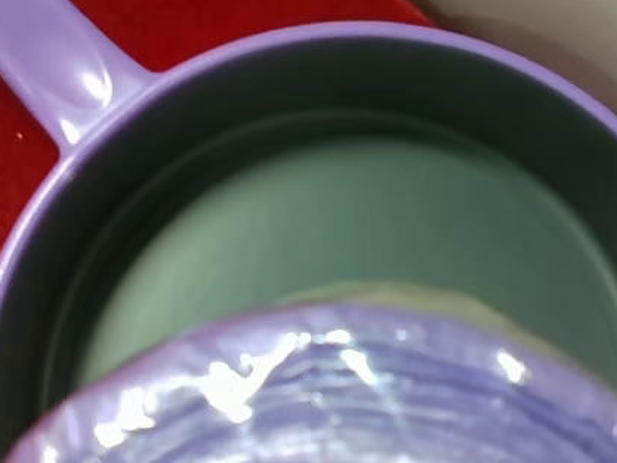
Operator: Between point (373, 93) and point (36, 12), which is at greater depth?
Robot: Point (373, 93).
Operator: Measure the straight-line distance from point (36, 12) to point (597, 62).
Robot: Approx. 5.0 inches.
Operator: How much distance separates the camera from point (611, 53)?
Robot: Approx. 8.3 inches.
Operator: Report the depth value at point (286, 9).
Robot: Approx. 8.9 inches.
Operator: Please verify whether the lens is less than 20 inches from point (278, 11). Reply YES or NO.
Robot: YES.
